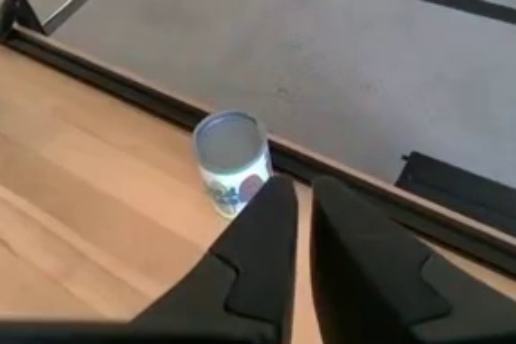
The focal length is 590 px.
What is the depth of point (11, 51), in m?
0.735
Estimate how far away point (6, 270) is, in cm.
53.8
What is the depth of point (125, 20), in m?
2.076
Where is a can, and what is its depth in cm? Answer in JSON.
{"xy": [230, 140], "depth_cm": 49.7}
